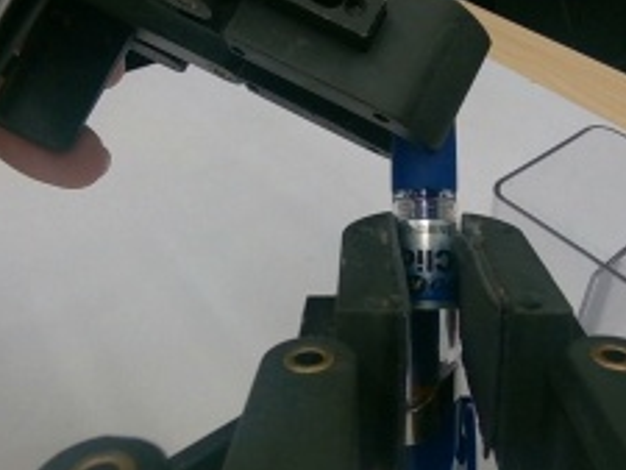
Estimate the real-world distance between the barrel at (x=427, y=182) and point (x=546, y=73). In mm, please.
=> 435 mm.
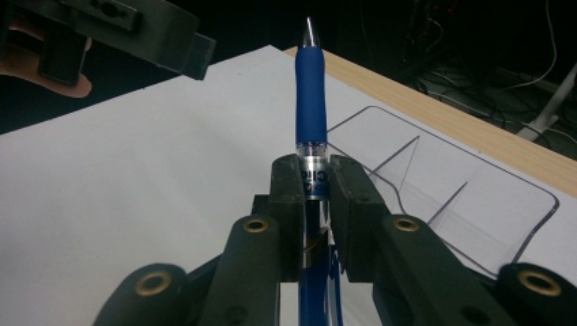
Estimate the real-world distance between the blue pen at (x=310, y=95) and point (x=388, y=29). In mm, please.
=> 1572 mm.
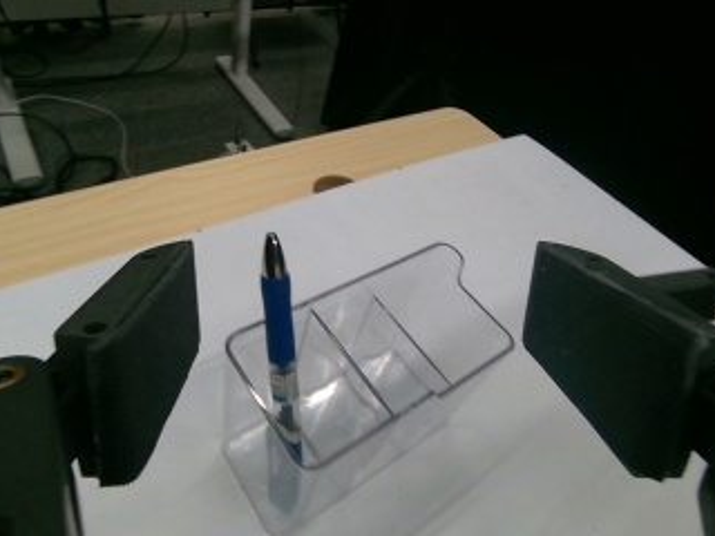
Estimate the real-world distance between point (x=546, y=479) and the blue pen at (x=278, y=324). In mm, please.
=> 201 mm.
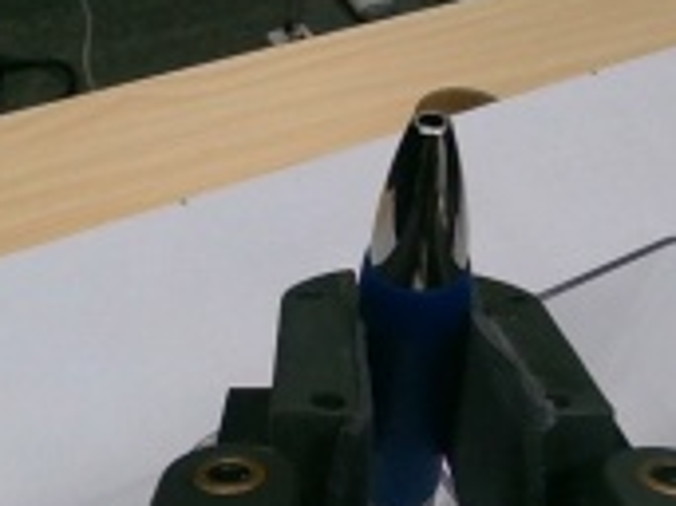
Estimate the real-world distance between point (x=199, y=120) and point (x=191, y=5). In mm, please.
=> 1257 mm.
